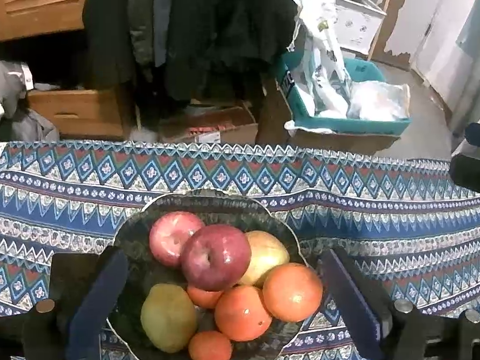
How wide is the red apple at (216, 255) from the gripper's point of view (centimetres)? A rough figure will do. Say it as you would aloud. seven centimetres
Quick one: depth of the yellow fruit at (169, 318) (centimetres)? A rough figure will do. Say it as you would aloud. twenty-six centimetres
